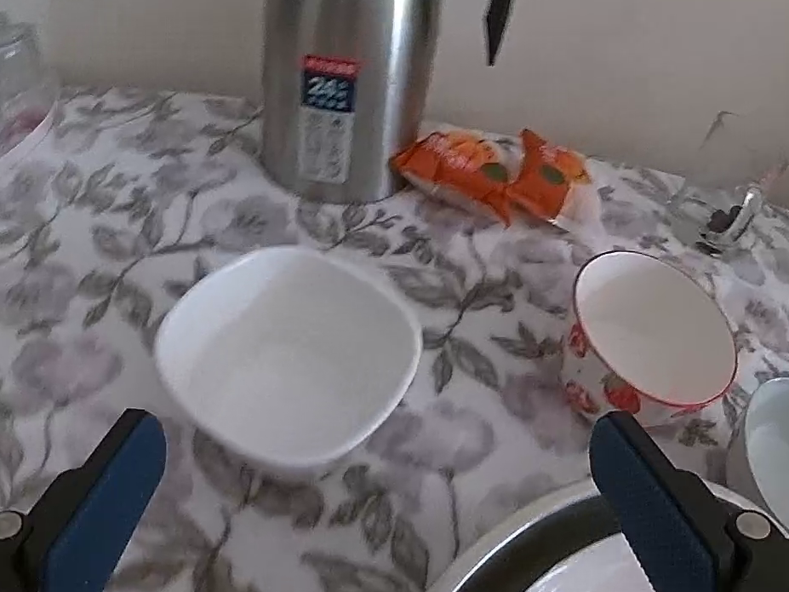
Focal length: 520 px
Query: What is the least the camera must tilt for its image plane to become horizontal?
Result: 42 degrees
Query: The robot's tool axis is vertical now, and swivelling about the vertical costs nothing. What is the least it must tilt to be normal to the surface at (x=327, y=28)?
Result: 72 degrees
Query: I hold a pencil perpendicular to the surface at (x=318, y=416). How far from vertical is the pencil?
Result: 4 degrees
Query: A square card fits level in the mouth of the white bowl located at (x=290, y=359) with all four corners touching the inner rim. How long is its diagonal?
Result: 0.105 m
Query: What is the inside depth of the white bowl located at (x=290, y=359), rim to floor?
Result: 0.057 m
